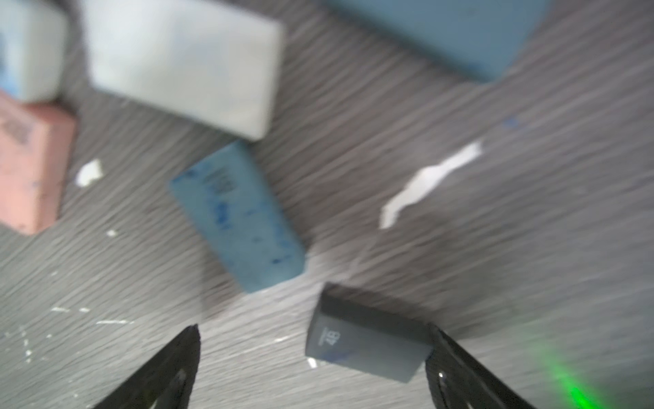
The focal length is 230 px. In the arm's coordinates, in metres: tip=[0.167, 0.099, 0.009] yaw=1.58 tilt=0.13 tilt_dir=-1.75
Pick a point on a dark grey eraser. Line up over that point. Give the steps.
Dark grey eraser: at (378, 343)
Spot straight below the gripper: (317, 336)
Gap right in the image: about 0.024 m
Gap up in the image: about 0.007 m, ignoring height (the point only appears below the landing spot because of the viewpoint)
Image right, in the arm's axes = (cos(yaw), sin(yaw)) = (cos(1.58), sin(1.58)) = (-0.009, 1.000)
Image up, in the arm's axes = (-sin(yaw), cos(yaw)) = (-1.000, -0.009)
Move = gap right * image right + gap up * image up = 0.024 * (-0.009, 1.000) + 0.007 * (-1.000, -0.009) = (-0.007, 0.024) m
Target = tip + move = (0.167, 0.099) + (-0.007, 0.024) = (0.160, 0.123) m
Distance to move = sqrt((-0.007)^2 + 0.024^2) = 0.025 m
Lined up before moving (within 0.02 m)? 0.025 >= 0.02, so no
